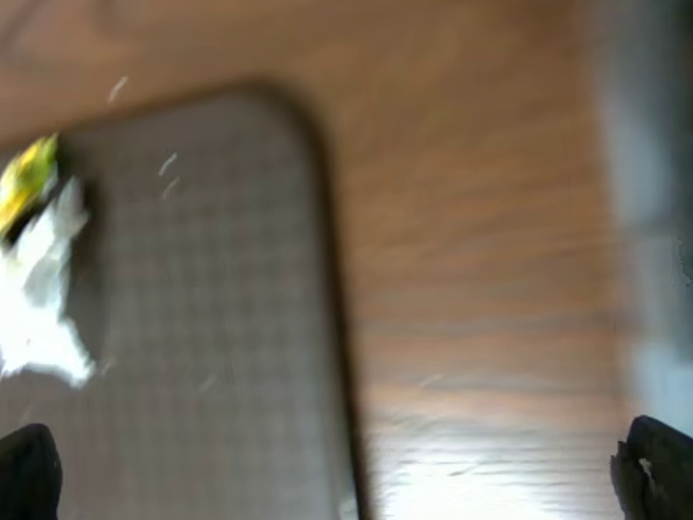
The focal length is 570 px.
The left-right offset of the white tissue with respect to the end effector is 7.5 in left.
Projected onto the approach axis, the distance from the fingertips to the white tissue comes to 8.8 in.
